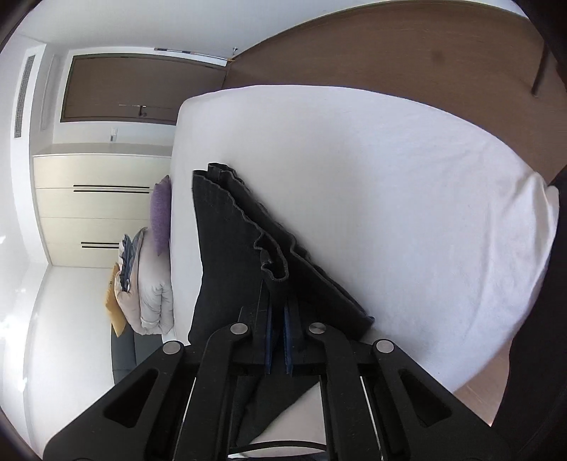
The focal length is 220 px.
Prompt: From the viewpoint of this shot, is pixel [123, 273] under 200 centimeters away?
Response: Yep.

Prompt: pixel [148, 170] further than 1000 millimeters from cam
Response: Yep.

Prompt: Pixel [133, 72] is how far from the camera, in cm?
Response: About 173.1 centimeters.

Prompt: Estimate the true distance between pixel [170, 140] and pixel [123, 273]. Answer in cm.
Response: About 209.2 centimeters.

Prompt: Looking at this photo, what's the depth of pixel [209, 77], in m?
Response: About 2.263 meters.

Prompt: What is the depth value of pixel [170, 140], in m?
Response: About 2.452 meters.

